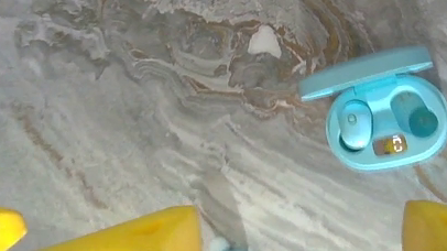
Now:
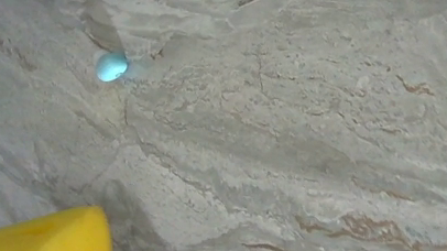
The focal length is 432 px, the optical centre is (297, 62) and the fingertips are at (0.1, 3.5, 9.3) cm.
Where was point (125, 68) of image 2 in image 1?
out of view
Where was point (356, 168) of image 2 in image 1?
out of view
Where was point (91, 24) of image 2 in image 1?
[206, 198]
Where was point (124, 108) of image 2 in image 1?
out of view
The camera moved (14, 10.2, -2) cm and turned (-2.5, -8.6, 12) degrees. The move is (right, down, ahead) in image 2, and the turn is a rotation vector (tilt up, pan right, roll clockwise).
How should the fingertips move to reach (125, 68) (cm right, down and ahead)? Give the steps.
Match in image 1: out of view, so can't triangulate
Depth by eye: about 26.7 cm
Right of the camera = (x - centre x) * depth / focal length = (125 - 297) * 26.7 / 432 = -10.6 cm
Down from the camera = (y - centre y) * depth / focal length = (68 - 62) * 26.7 / 432 = 0.4 cm
From the fingertips = (right, down, depth) - fingertips = (-10.6, 0.4, 26.7) - (0.1, 3.5, 9.3) = (-10.7, -3.1, 17.4) cm
Between the fingers? no
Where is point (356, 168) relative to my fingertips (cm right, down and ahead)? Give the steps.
Match in image 1: out of view, so can't triangulate
Depth by eye: about 19.2 cm
Right of the camera = (x - centre x) * depth / focal length = (356 - 297) * 19.2 / 432 = 2.6 cm
Down from the camera = (y - centre y) * depth / focal length = (168 - 62) * 19.2 / 432 = 4.7 cm
From the fingertips = (right, down, depth) - fingertips = (2.6, 4.7, 19.2) - (0.1, 3.5, 9.3) = (2.5, 1.2, 9.9) cm
Between the fingers? no
